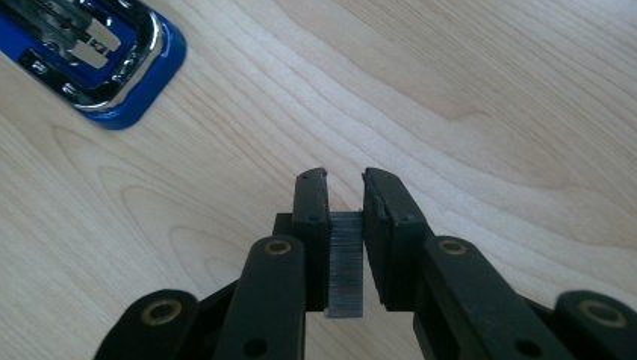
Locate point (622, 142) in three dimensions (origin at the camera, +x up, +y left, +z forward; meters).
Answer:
(0.016, -0.134, 0.144)

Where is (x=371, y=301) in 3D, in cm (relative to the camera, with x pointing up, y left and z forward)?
(-5.3, -2.3, 14.2)

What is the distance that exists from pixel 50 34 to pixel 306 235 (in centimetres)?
15.1

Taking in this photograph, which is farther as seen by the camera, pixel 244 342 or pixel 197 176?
pixel 197 176

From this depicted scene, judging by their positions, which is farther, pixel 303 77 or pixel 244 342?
pixel 303 77

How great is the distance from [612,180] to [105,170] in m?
0.227

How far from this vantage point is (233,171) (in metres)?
0.149

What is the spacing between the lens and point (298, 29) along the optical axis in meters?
0.155

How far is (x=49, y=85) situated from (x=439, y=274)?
0.555 ft

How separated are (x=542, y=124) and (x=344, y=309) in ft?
0.402

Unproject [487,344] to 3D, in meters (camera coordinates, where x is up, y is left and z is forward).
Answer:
(-0.024, -0.024, 0.047)

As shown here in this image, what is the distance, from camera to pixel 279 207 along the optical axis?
0.482ft

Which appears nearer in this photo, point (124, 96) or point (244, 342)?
point (244, 342)

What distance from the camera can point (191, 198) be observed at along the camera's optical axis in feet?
0.488

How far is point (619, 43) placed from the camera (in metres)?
0.148

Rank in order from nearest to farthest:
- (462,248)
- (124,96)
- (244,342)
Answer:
(244,342) < (462,248) < (124,96)

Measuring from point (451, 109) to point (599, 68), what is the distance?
69 millimetres

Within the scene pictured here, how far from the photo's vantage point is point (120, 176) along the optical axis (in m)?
0.151

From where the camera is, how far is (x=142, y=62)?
14.0 centimetres

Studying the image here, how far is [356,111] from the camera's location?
150 mm

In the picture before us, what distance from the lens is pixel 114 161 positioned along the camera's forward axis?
0.152 m

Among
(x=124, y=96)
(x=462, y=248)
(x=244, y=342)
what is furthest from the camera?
(x=124, y=96)

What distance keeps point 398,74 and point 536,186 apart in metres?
0.078
